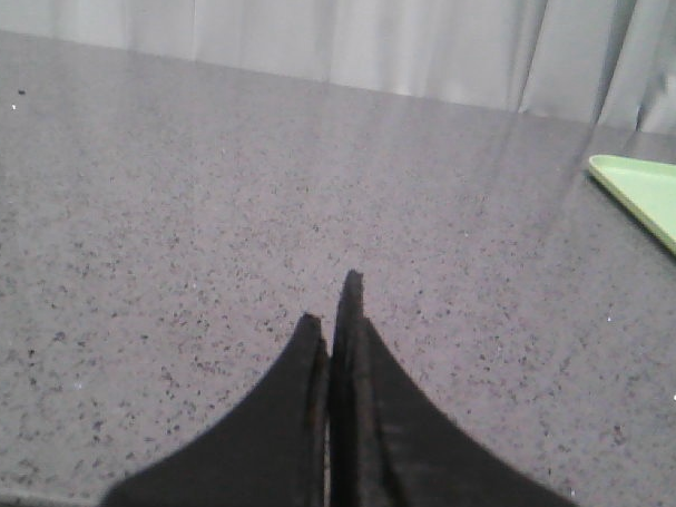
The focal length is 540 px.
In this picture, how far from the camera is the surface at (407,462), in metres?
0.068 metres
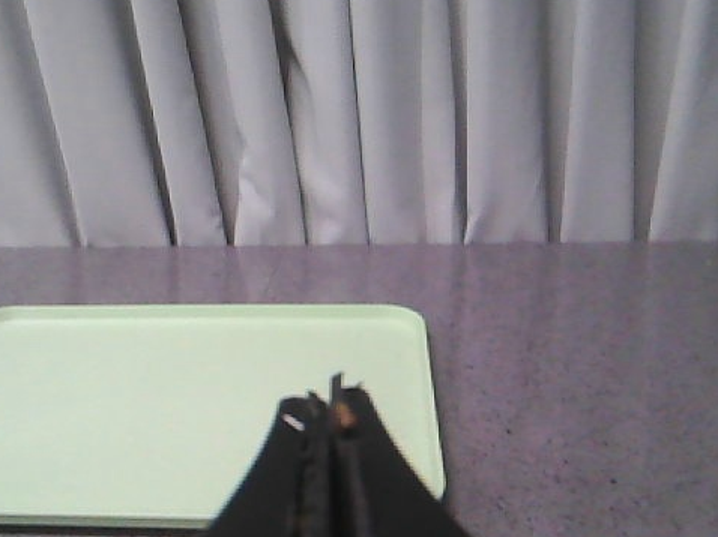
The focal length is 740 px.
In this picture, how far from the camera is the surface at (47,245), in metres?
0.822 metres
